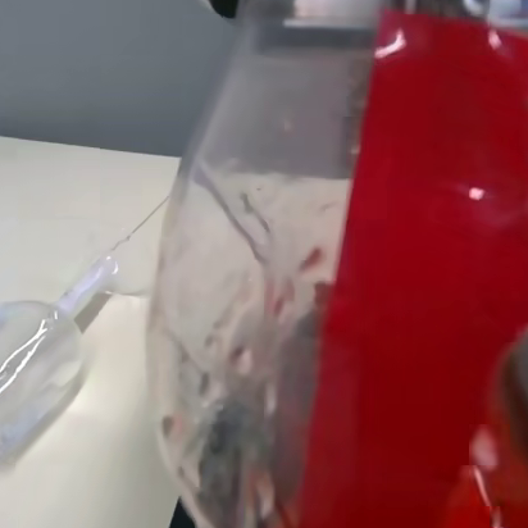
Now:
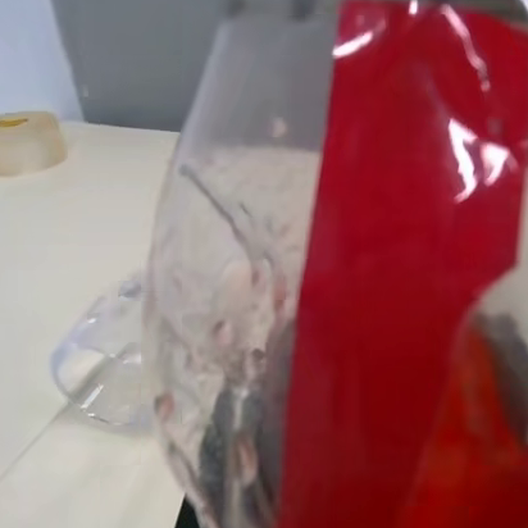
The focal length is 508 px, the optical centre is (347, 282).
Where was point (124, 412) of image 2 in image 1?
out of view
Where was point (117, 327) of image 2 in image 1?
out of view
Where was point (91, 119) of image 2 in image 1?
out of view
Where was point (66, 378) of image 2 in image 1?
out of view
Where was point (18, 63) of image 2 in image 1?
out of view
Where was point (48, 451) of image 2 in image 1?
out of view
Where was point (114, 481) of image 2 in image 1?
out of view
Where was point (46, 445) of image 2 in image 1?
out of view
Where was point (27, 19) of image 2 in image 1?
out of view
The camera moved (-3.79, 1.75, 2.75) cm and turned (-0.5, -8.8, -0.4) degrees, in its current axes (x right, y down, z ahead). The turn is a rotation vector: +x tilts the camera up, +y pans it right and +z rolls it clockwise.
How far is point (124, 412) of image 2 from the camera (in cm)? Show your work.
In image 1: out of view, so can't triangulate
Depth: about 29.2 cm
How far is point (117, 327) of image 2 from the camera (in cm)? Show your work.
In image 1: out of view, so can't triangulate
Depth: about 34.1 cm
